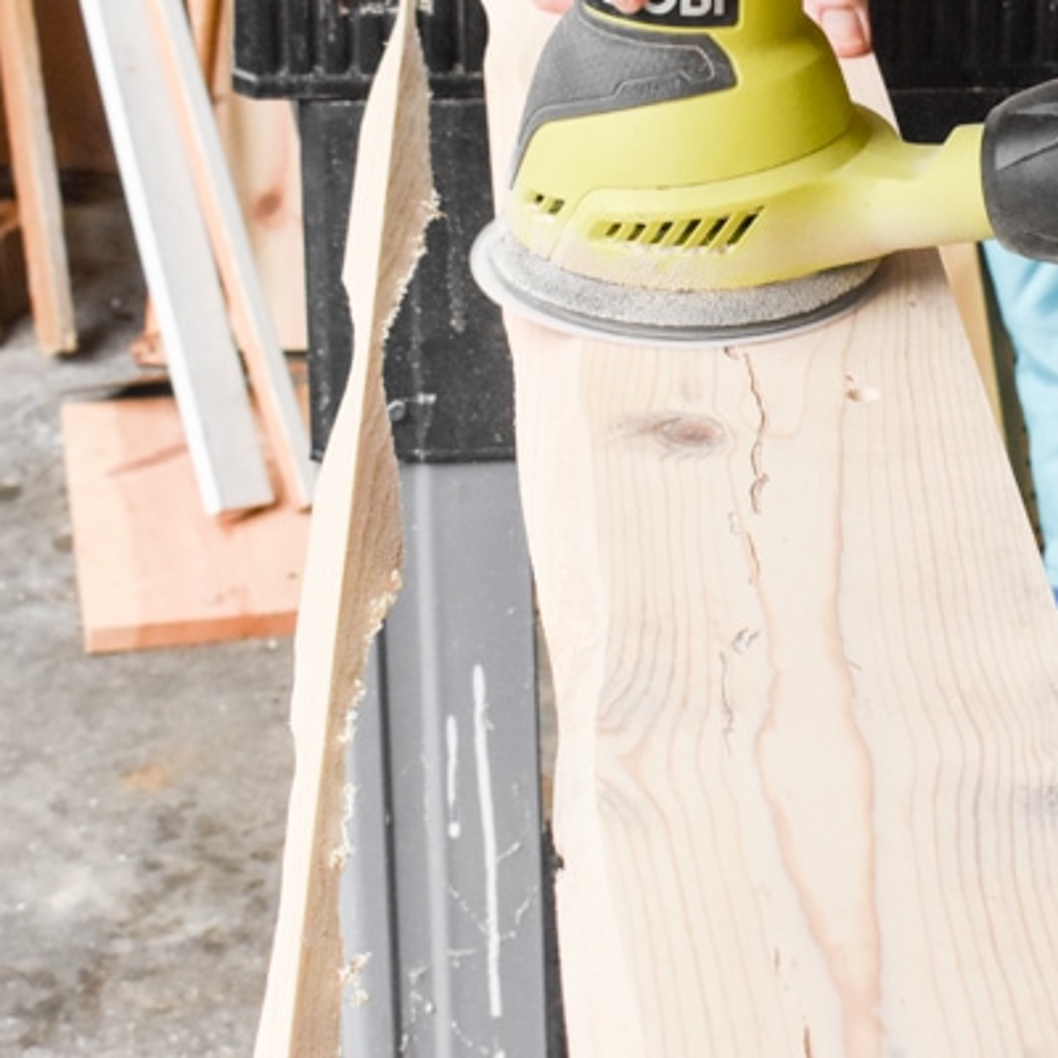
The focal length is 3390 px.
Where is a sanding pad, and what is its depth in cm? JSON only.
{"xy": [659, 308], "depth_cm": 107.5}
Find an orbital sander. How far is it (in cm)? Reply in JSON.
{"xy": [829, 191], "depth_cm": 107.9}
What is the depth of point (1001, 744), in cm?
93.0
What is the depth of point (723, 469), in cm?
101.1
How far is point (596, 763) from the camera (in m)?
0.922
